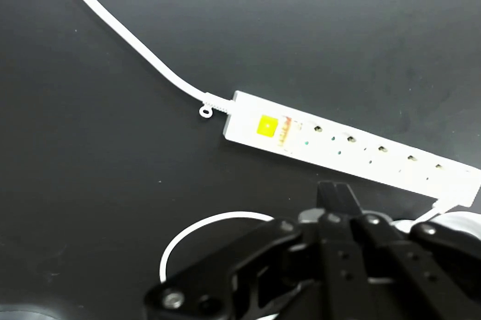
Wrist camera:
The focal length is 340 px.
### What's the minimum gripper opening that fits around the white power strip seen at 266,126?
approximately 0.052 metres

### I want to know how far the white power strip seen at 266,126 is from the camera.
approximately 0.358 metres

